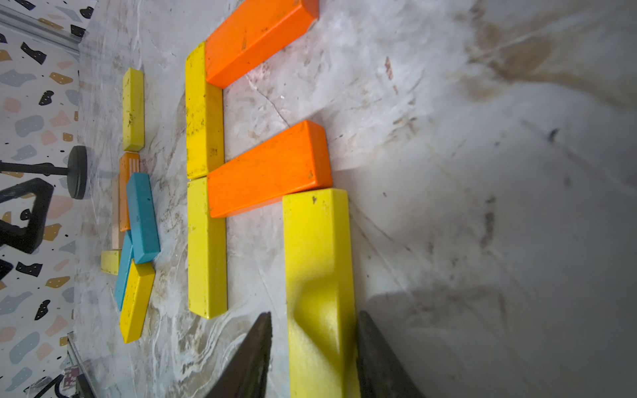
(1) Move the end effector until it points at the short yellow plank at (317, 241) — how far in each direction, sideways and vertical?
Solution: Right 0.1 cm, up 3.1 cm
(2) How far forward must the end effector still travel before its fingertips come level with the short yellow plank at (317, 241)?
Solution: Roughly 1.3 cm
